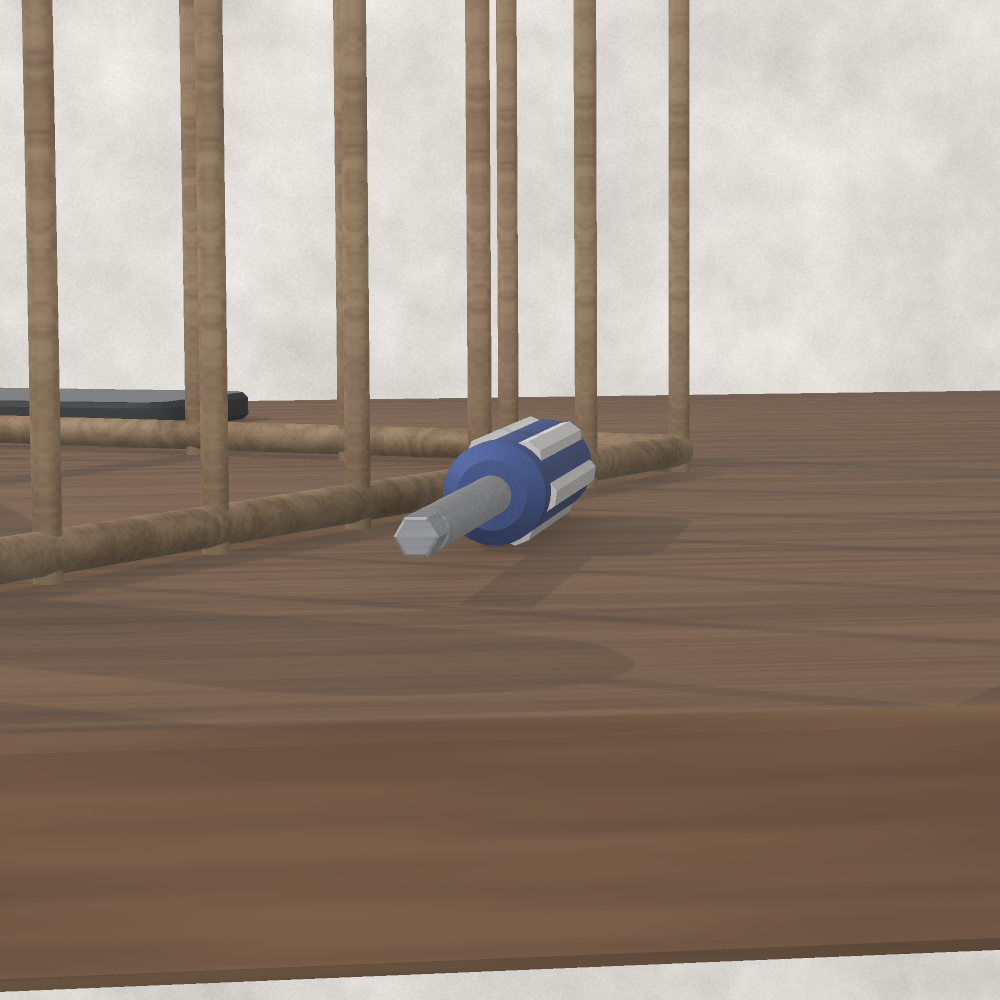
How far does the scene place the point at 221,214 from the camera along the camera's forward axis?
532 mm

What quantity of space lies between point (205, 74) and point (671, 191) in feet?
0.663

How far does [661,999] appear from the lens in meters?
1.243

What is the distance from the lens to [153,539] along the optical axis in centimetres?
51.5

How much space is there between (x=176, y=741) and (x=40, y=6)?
177 mm

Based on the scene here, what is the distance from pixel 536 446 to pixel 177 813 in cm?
21.0

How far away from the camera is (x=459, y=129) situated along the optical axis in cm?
119.9

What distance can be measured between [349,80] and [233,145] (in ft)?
2.037

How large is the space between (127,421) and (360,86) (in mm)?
231

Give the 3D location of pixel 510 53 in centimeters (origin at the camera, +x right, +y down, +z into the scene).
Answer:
(0.3, -10.7, 72.6)

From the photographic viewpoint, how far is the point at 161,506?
632 mm

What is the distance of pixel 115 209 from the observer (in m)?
1.182

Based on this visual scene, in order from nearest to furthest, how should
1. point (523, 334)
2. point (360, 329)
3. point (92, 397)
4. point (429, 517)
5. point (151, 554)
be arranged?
point (429, 517)
point (151, 554)
point (360, 329)
point (92, 397)
point (523, 334)

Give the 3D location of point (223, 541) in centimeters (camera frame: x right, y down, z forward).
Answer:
(-4.9, 0.7, 53.6)

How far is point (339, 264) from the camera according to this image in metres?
0.752

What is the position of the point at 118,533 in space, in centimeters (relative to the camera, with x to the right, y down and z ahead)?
(-6.4, 0.6, 50.6)

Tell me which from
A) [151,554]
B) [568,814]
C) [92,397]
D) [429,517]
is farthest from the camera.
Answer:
[92,397]

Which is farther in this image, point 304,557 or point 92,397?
point 92,397

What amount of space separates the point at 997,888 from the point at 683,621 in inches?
3.55

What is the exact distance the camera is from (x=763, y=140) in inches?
47.94

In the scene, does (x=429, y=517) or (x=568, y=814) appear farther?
(x=429, y=517)

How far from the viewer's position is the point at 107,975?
0.348 m

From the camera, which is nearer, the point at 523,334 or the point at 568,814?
the point at 568,814
